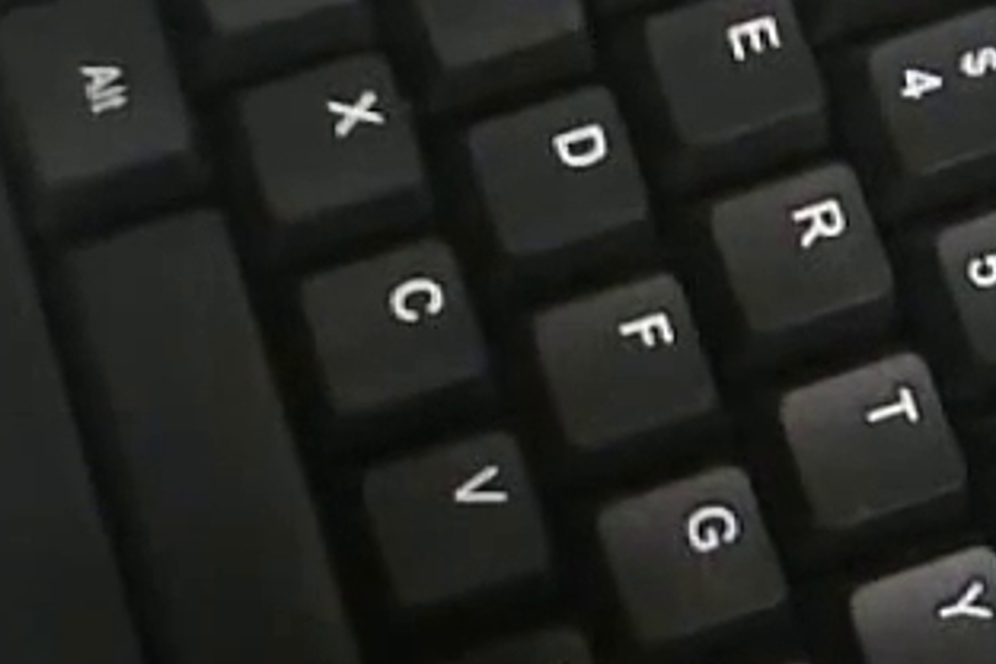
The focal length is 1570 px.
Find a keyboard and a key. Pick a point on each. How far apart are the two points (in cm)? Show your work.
Keyboard: pixel (490, 279), depth ≈ 14.6 cm
Key: pixel (87, 94), depth ≈ 14.7 cm
Difference across the image ≈ 4.1 cm
Depth difference = 14.7 - 14.6 = 0.1 cm
Distance = sqrt(difference across the image^2 + depth difference^2) = sqrt(4.1^2 + 0.1^2) = 4.1 cm
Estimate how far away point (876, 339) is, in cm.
14.6
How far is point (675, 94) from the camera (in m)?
0.147
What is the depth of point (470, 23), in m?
0.148
